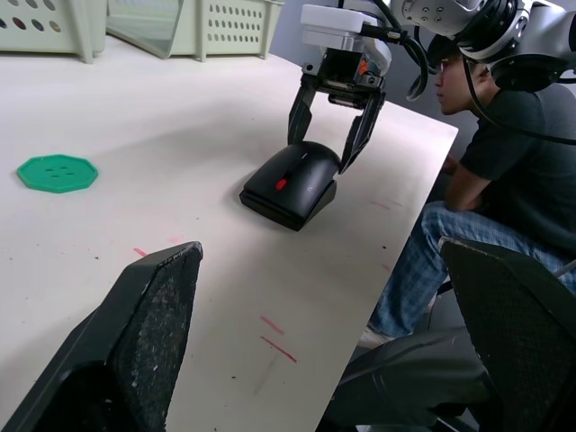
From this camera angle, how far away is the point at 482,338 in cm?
8.0

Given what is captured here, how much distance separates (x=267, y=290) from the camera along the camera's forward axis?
206mm

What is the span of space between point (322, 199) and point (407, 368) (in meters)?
0.268

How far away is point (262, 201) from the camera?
0.880 feet

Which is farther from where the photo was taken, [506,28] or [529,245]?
[529,245]

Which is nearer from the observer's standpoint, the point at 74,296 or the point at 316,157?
the point at 74,296

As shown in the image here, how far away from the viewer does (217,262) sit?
214mm

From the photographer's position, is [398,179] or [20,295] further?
[398,179]

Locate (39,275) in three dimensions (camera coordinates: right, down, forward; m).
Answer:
(-0.122, 0.028, 0.171)

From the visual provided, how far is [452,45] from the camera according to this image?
33.9cm

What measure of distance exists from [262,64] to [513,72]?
501mm

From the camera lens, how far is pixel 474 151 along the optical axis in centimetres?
88.5

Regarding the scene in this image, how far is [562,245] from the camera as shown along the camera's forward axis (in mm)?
841

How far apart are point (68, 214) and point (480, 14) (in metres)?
0.356

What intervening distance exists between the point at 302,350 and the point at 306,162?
0.166 m

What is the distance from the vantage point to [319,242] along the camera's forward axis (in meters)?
0.261

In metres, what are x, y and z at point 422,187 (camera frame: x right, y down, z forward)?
(0.156, -0.035, 0.408)
